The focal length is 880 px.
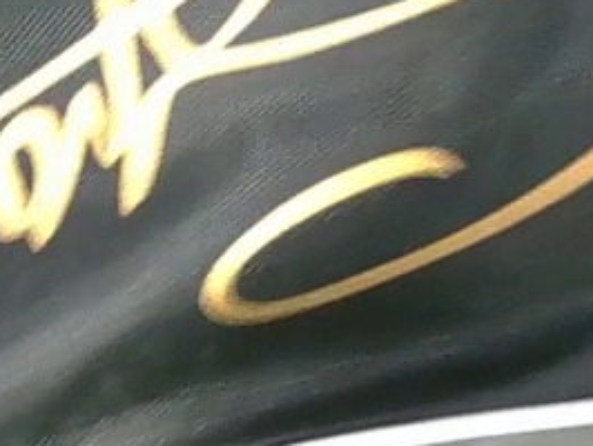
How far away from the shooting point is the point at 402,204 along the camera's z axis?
0.13 m

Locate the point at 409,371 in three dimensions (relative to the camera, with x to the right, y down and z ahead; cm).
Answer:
(1.7, 2.3, 13.1)

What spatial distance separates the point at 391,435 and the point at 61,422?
0.06 meters

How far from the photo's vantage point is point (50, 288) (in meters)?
0.14

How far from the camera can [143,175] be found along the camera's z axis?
0.14 meters

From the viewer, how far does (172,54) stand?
5.20 inches

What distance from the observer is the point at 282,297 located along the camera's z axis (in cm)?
13.5

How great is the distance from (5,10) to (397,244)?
0.07 m

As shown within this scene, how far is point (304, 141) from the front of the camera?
0.13 meters

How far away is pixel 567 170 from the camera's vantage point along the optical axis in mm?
128

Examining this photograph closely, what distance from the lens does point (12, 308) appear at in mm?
145

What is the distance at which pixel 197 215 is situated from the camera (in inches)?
5.35

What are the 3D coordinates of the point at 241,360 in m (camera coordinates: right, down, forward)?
(-0.009, 0.022, 0.137)

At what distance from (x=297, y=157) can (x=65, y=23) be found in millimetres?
40

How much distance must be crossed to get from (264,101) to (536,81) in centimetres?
3.9

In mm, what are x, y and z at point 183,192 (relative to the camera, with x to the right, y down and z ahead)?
(-17, -4, 136)

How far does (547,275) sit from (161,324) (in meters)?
0.06

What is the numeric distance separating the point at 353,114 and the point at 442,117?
0.51 inches
